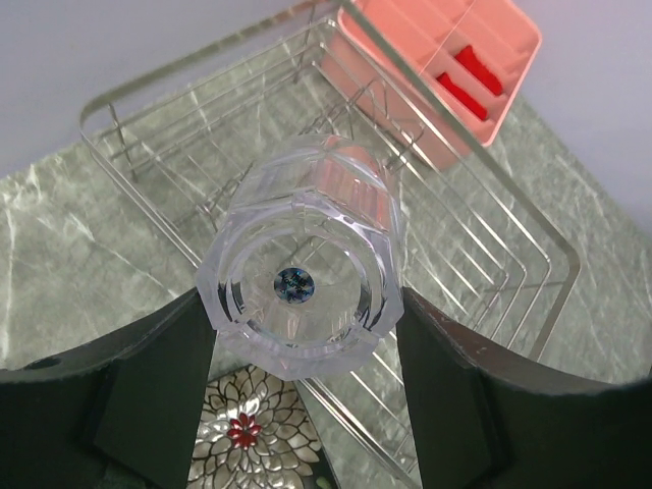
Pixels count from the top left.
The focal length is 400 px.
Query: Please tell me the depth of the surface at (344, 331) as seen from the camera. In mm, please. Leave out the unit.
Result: 134
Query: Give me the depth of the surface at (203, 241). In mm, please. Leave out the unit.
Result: 393
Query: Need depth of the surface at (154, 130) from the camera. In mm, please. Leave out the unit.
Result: 409
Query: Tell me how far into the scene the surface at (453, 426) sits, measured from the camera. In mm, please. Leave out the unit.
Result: 80
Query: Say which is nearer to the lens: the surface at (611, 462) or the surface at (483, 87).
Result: surface at (611, 462)
